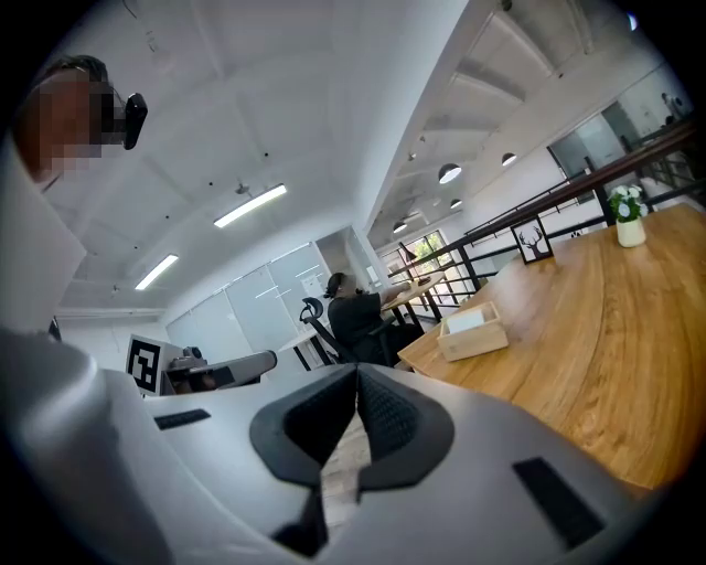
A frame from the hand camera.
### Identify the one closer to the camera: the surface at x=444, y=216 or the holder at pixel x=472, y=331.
The holder at pixel x=472, y=331.

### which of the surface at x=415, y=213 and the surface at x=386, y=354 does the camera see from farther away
The surface at x=415, y=213.

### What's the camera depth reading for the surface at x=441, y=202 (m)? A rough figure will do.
5.7 m.

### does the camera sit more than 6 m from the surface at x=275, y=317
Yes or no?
No.

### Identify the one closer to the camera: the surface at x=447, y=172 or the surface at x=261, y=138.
The surface at x=261, y=138.

